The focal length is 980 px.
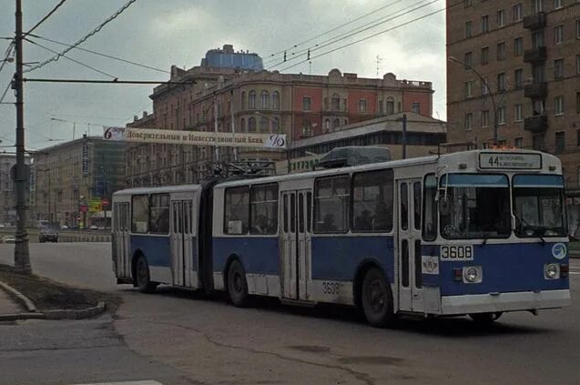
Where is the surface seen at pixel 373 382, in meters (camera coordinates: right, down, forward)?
(0.86, 1.94, 10.05)

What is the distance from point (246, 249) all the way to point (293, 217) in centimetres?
216

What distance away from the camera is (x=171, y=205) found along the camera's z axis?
23297mm

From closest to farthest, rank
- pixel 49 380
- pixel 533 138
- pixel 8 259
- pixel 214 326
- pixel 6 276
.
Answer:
1. pixel 49 380
2. pixel 214 326
3. pixel 6 276
4. pixel 8 259
5. pixel 533 138

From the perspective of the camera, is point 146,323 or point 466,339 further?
point 146,323

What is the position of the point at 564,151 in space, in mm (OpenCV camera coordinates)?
(18769, -2787, 66159)

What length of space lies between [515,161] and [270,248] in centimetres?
606

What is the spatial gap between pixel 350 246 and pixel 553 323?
11.2 ft

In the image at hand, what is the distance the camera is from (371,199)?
1546cm

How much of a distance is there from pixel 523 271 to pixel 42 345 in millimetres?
6843

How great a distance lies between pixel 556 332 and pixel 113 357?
6119 mm

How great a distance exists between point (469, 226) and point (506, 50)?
60.5m

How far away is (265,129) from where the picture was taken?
78.9 metres

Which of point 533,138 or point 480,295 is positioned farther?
point 533,138

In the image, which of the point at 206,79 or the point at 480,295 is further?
the point at 206,79

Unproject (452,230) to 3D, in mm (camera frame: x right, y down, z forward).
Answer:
(2292, 540, 13718)

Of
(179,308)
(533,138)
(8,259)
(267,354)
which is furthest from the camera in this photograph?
(533,138)

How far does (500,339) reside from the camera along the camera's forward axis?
530 inches

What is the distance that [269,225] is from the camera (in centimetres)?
1890

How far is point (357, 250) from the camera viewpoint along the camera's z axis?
51.6 ft

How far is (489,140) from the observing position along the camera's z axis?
2886 inches

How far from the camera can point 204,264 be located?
21.8 m

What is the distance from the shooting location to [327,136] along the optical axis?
248ft
